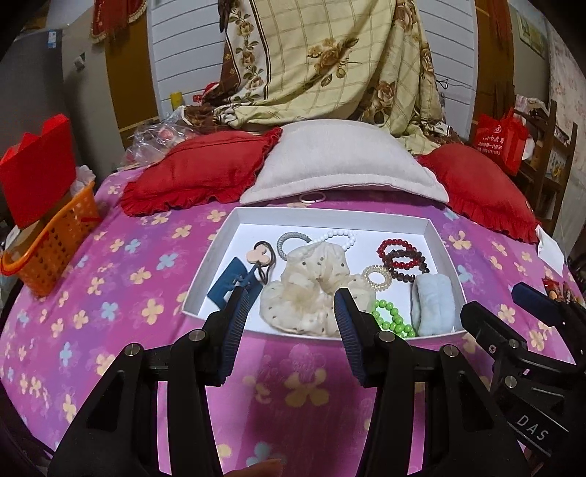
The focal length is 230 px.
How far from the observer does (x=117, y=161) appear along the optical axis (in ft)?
3.660

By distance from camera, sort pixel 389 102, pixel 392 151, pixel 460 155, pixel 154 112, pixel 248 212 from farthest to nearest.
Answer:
pixel 154 112 > pixel 389 102 > pixel 460 155 > pixel 392 151 > pixel 248 212

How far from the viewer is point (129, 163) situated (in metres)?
0.734

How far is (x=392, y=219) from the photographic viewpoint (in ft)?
1.138

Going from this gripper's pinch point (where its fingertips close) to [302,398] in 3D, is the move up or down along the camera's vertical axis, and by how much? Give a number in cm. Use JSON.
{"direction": "down", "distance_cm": 12.1}

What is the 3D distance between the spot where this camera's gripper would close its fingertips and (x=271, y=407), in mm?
137

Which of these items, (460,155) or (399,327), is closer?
(399,327)

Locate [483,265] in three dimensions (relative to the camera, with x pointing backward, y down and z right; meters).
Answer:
(-0.282, 0.044, 0.334)

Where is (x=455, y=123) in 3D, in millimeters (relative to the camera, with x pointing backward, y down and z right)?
(-892, -662, 936)

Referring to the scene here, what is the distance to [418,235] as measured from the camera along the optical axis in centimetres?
35.1

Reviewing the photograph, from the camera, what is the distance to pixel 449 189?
42.6 centimetres

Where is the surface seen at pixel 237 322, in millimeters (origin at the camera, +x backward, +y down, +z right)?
(-98, 38, -24)

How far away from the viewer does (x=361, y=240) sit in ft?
1.141

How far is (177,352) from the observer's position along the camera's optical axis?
0.216 ft

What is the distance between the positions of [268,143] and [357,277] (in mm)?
367

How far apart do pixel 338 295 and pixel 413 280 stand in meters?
0.220

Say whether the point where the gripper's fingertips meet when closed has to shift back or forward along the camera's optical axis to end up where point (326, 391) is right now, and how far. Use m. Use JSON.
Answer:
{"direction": "forward", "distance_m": 0.056}

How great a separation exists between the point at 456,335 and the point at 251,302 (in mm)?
250

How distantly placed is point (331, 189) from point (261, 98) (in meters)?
0.646

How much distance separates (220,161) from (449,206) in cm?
51.7

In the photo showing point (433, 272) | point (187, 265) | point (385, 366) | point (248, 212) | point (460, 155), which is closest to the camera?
point (385, 366)

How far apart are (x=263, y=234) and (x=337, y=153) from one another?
0.210 metres

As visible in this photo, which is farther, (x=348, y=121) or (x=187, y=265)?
(x=348, y=121)

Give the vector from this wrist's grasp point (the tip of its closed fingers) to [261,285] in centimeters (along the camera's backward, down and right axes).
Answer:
(-15.5, 2.3, -3.6)

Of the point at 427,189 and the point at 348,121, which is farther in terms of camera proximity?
the point at 348,121

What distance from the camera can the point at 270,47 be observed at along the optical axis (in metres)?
0.693

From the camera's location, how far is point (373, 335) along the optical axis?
8.0cm
